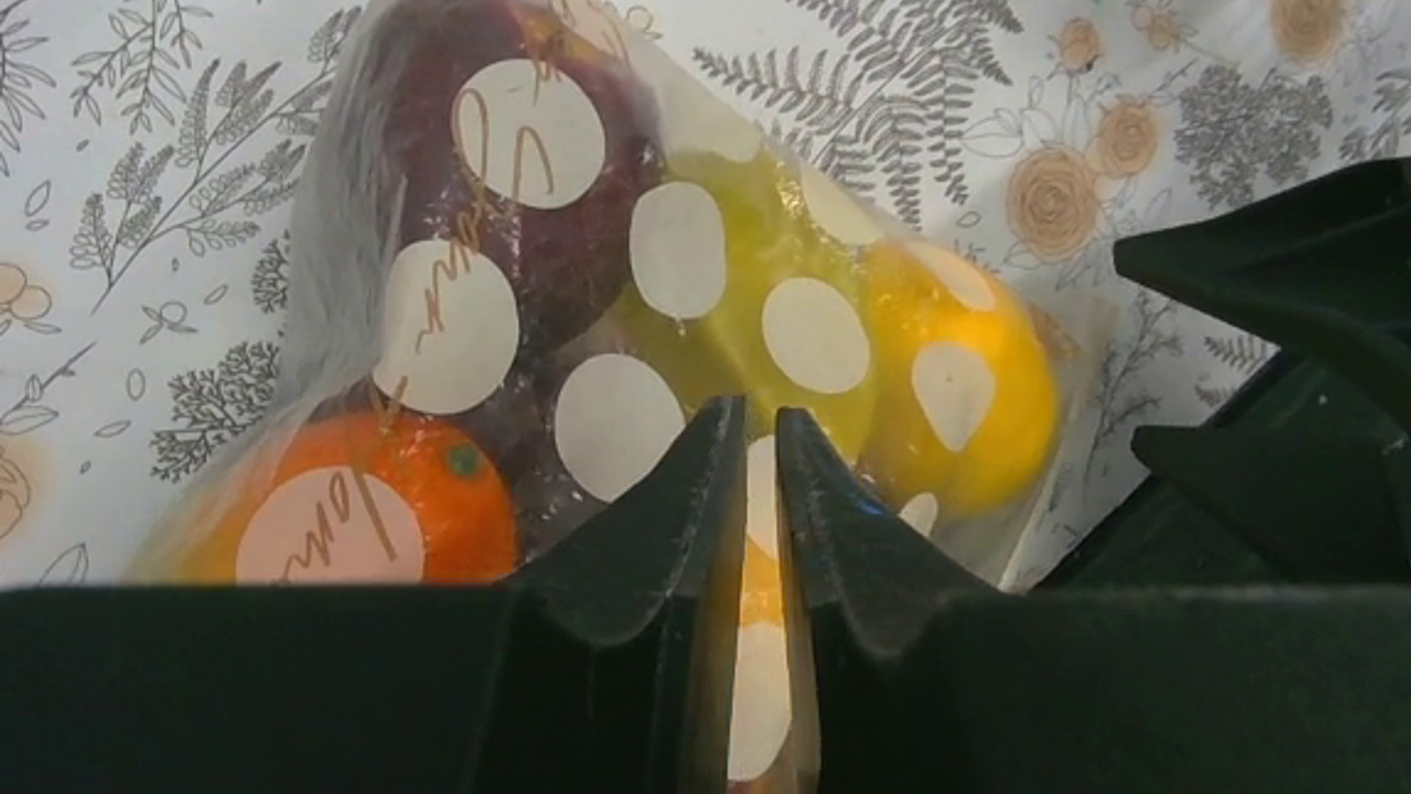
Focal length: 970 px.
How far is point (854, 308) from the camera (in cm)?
23.2
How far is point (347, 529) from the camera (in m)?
0.158
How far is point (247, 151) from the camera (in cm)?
24.7
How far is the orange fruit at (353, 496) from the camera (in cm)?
15.9
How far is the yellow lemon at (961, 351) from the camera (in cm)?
25.7
